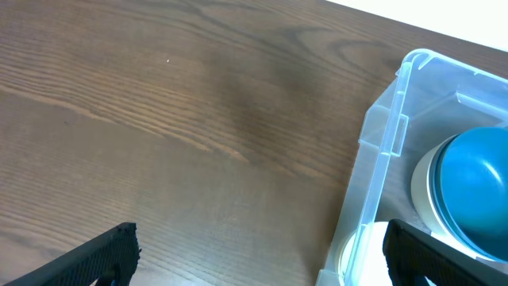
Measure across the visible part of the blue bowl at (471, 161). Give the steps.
True size ≈ 14.8 cm
Opposite edges: (470, 130), (470, 247)
Apparent size = 247 − 130 = 117 px
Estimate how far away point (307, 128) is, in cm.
42.3
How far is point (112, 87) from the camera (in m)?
0.414
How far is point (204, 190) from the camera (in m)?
0.382
